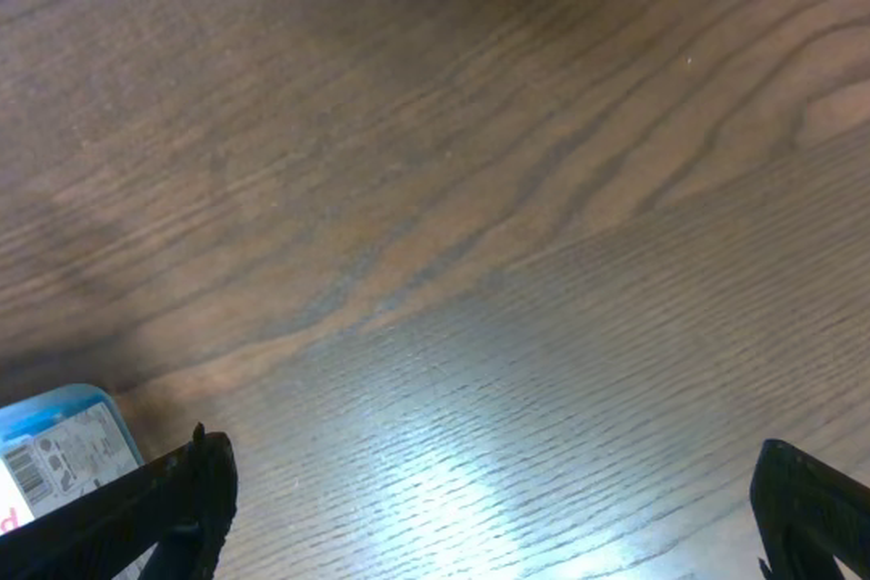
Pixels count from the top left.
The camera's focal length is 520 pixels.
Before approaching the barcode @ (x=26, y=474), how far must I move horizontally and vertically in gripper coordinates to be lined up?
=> Left by 187mm, down by 83mm
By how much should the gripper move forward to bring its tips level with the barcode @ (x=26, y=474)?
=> 85mm
